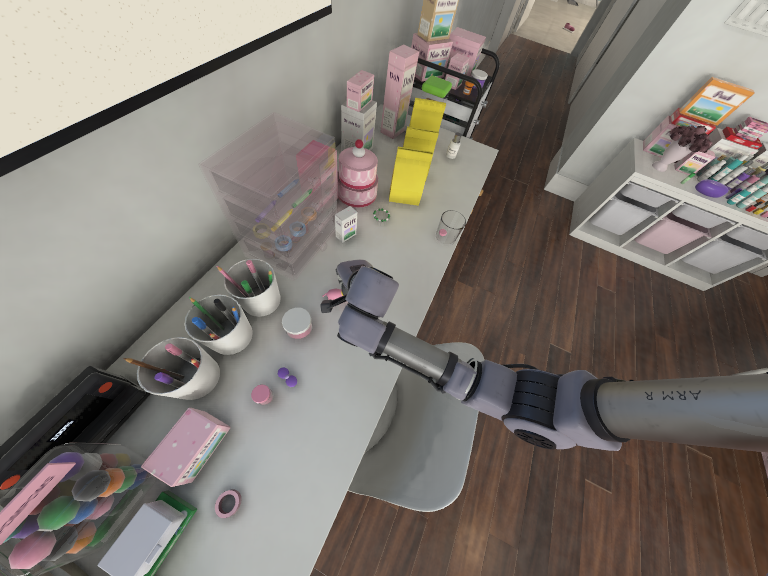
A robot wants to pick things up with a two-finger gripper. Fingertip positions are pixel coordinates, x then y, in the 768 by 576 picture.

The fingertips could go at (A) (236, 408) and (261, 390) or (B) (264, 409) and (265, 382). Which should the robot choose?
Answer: B

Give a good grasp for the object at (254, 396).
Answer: [[255, 407], [273, 384]]

